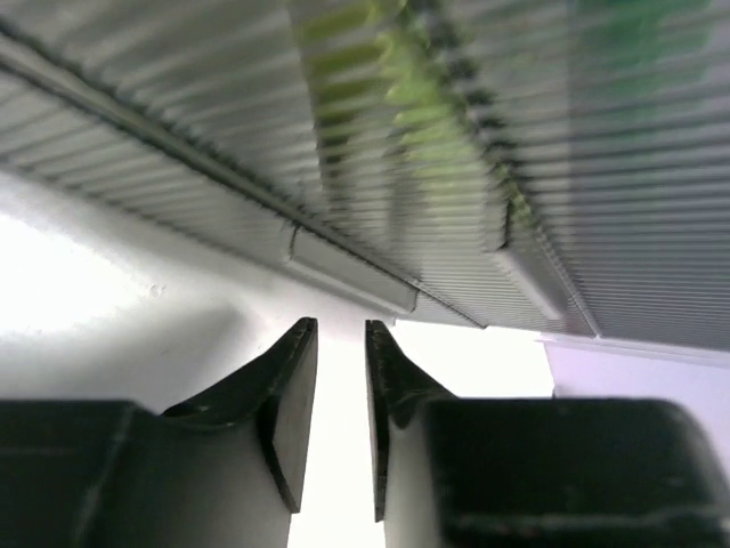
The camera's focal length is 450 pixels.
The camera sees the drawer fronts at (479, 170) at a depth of 7.0 centimetres.
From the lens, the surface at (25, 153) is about 9.9 centimetres away.
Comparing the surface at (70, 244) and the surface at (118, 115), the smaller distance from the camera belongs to the surface at (118, 115).
